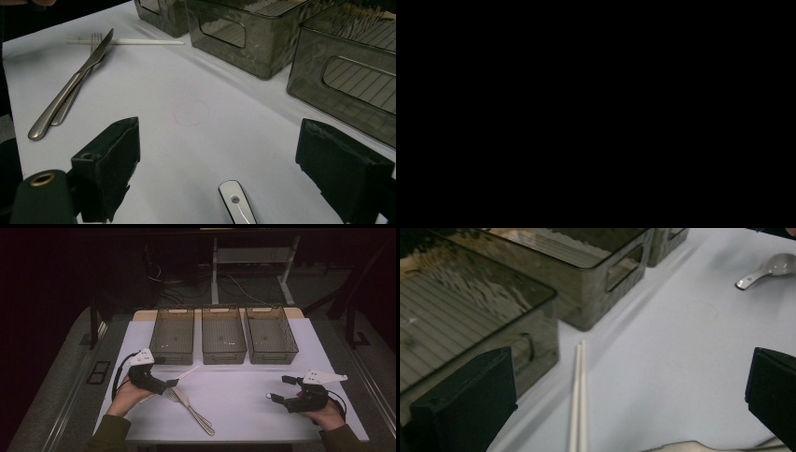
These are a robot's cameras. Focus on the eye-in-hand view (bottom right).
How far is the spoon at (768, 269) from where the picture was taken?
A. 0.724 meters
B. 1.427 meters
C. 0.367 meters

C

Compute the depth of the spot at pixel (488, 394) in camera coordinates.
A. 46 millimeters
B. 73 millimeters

B

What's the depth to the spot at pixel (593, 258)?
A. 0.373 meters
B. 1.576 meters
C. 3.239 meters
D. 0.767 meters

A

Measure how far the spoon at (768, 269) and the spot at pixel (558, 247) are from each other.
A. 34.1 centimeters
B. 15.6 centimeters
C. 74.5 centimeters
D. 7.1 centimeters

A

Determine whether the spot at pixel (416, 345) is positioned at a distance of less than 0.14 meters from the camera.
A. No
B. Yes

A

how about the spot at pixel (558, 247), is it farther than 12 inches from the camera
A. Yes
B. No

A

